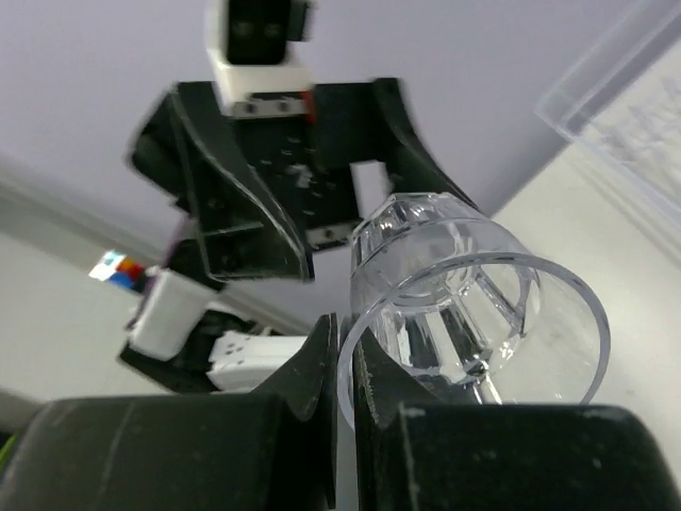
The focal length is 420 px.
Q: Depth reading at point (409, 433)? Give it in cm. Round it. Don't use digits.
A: four centimetres
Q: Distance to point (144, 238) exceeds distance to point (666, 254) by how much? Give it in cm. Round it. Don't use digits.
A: thirty-three centimetres
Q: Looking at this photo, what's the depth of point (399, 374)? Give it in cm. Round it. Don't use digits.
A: nine centimetres
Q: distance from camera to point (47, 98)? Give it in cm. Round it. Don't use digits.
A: fifty-nine centimetres
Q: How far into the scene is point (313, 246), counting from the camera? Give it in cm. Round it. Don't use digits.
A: twenty-five centimetres
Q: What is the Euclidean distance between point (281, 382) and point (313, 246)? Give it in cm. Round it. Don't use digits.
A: seventeen centimetres
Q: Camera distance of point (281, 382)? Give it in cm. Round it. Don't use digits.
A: eight centimetres
